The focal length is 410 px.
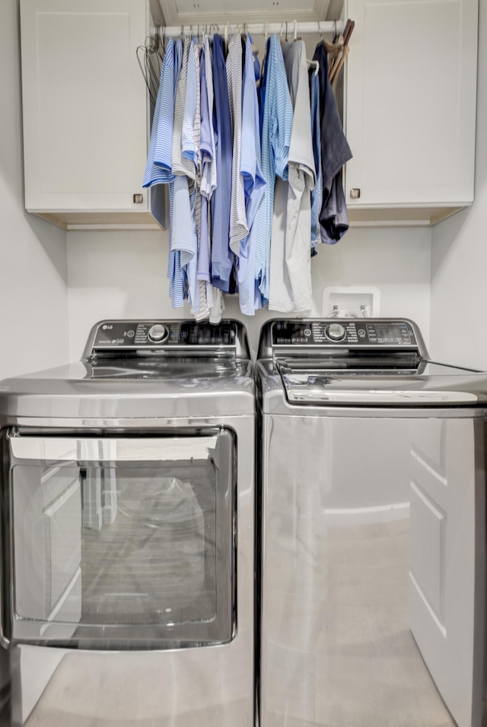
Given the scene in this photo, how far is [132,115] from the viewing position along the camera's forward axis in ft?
4.64

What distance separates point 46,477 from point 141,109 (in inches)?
48.1

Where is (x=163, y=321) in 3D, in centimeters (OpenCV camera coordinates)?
(-31, -17, 163)

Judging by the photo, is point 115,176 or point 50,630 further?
point 115,176

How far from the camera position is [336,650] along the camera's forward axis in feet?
3.27

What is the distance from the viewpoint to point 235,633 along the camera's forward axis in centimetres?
100

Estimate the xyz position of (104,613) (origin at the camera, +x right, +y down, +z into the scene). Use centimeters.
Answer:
(-34, 62, 102)

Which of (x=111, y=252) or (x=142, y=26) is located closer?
(x=142, y=26)

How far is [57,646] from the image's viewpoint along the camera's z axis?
39.9 inches

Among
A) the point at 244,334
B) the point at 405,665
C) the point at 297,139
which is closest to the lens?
the point at 405,665

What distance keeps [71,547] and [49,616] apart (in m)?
0.18

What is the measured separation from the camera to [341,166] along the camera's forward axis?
1.37 m

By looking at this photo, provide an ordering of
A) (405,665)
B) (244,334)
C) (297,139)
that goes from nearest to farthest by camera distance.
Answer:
(405,665) → (297,139) → (244,334)

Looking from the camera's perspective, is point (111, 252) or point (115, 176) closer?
point (115, 176)

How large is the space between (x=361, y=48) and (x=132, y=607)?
1821 millimetres

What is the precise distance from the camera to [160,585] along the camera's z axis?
101 cm

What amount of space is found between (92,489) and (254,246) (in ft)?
2.89

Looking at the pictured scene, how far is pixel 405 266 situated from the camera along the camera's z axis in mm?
1761

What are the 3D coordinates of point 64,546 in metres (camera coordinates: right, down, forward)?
(-0.44, 0.45, 1.02)

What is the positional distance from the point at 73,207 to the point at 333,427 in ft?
3.81

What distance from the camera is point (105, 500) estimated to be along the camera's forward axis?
3.32ft

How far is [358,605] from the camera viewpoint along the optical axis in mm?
993

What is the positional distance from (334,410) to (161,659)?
28.8 inches
